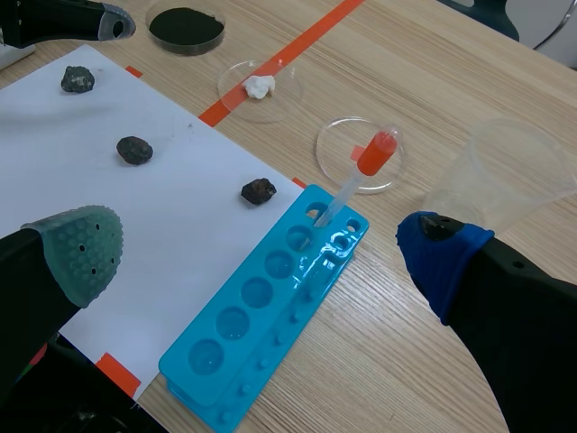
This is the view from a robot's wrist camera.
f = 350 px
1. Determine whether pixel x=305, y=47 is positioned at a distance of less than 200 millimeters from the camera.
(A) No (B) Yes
A
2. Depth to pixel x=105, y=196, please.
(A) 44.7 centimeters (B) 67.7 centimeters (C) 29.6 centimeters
C
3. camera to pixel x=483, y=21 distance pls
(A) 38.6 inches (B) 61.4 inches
A
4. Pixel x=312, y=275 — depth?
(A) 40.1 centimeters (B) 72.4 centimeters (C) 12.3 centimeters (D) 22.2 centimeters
D
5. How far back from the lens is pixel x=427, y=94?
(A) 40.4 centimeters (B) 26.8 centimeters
A
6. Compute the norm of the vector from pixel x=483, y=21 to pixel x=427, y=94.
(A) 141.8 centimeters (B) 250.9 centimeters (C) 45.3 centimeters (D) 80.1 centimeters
D
